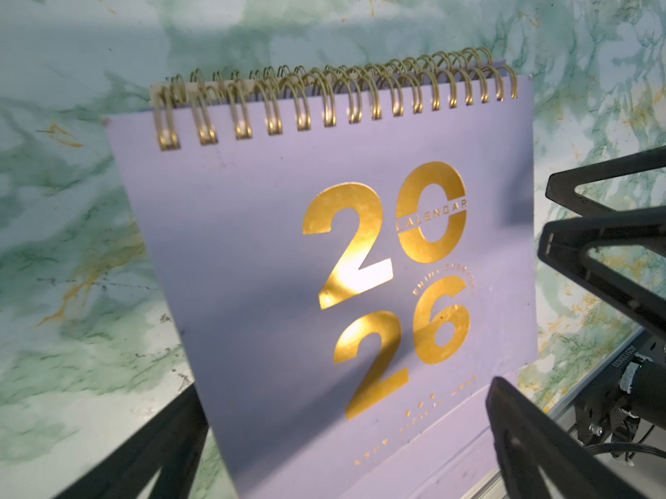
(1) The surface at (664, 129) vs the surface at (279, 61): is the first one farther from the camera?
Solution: Yes.
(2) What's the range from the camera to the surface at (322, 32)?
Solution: Roughly 15.5 centimetres.
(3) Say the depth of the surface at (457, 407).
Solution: Roughly 13.8 centimetres.
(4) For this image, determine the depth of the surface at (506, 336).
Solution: Roughly 14.2 centimetres.
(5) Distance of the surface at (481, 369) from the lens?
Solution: Roughly 13.9 centimetres.
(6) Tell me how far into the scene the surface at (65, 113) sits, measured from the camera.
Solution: Roughly 12.2 centimetres.
